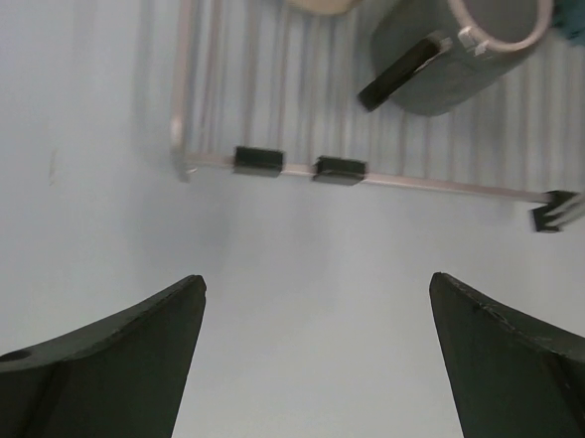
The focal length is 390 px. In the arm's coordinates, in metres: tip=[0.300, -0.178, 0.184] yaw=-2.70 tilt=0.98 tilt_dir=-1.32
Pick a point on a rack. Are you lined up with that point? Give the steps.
Rack: at (270, 74)
Going straight down, the gripper lands at: (256, 271)
Gap right in the image ≈ 0.011 m
Gap up in the image ≈ 0.159 m
Image right, in the arm's axes = (cos(yaw), sin(yaw)) = (cos(-2.70), sin(-2.70)) = (-0.904, -0.427)
Image up, in the arm's axes = (-sin(yaw), cos(yaw)) = (0.427, -0.904)
Move = gap right × image right + gap up × image up = 0.011 × (-0.904, -0.427) + 0.159 × (0.427, -0.904) = (0.058, -0.148) m
Goal = tip + move = (0.300, -0.178) + (0.058, -0.148) = (0.358, -0.326) m
Distance to move = √(0.058² + (-0.148)²) = 0.159 m
Lined up (within 0.02 m)? 0.159 ≥ 0.02, so no
